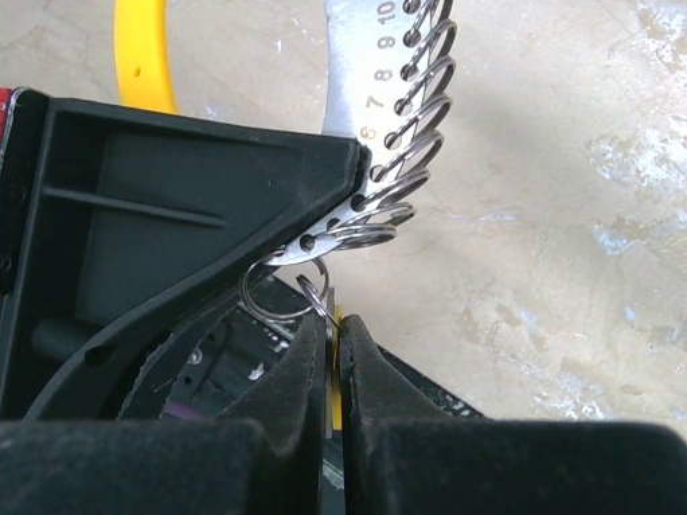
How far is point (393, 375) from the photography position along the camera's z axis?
0.099 m

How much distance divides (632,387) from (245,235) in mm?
308

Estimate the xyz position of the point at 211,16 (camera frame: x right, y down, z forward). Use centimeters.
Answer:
(-9.7, -17.7, 39.1)

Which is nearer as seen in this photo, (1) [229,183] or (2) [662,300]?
(1) [229,183]

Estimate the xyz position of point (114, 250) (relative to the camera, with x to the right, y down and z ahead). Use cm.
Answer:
(-6.1, -0.2, 14.1)

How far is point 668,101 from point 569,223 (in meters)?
0.092

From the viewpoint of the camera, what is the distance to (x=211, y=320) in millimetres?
156

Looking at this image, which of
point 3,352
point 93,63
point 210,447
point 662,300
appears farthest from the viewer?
point 93,63

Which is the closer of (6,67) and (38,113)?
(38,113)

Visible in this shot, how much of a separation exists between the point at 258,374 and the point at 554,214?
0.781 ft

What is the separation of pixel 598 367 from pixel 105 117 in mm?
324

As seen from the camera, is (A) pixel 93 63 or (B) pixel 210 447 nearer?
(B) pixel 210 447

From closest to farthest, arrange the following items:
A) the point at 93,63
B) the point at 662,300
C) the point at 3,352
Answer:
the point at 3,352 < the point at 662,300 < the point at 93,63

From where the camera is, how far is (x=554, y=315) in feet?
1.130

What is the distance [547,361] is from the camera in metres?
0.348

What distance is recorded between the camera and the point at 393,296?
1.216 ft

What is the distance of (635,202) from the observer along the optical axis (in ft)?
1.077

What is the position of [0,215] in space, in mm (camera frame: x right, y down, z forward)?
(-85, -10, 129)

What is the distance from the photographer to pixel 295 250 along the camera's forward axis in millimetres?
131

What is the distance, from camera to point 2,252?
130mm

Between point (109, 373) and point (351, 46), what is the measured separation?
10.5 centimetres

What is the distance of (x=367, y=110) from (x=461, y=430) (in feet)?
0.332

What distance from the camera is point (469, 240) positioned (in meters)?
0.355
